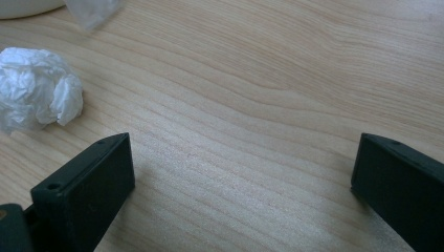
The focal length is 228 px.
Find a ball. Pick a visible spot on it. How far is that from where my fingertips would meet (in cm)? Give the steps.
Where the fingertips would meet: at (239, 143), depth ~ 11.2 cm
Ball: at (37, 87), depth ~ 8.4 cm
Ahead = object depth - fingertip depth = 8.4 - 11.2 = -2.8 cm
Right of the fingertips ~ -7.7 cm
Down from the fingertips ~ -2.3 cm
Straight-line distance = sqrt(ahead**2 + right**2 + down**2) = sqrt((-2.8)**2 + (-7.7)**2 + (-2.3)**2) = 8.5 cm
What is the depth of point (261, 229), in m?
0.09
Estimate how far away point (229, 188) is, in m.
0.09
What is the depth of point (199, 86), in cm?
11.5
